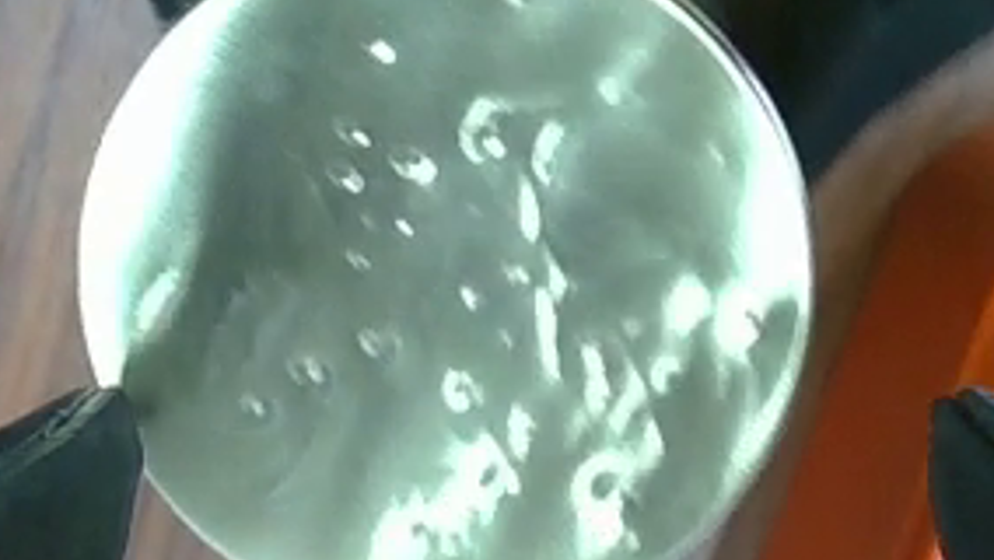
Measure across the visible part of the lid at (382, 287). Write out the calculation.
Physical span ≈ 8.1 cm
Edges: (78, 287), (810, 287)
Apparent span = 810 - 78 = 732 px
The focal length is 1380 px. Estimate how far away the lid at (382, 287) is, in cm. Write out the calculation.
Depth = focal length · physical span / apparent span = 1380 · 8.1 / 732 = 15.3 cm
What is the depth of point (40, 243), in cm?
22.2
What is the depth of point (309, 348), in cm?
15.4
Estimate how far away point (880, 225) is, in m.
0.217
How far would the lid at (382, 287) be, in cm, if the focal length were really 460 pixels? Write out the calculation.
Depth = focal length · physical span / apparent span = 460 · 8.1 / 732 = 5.1 cm
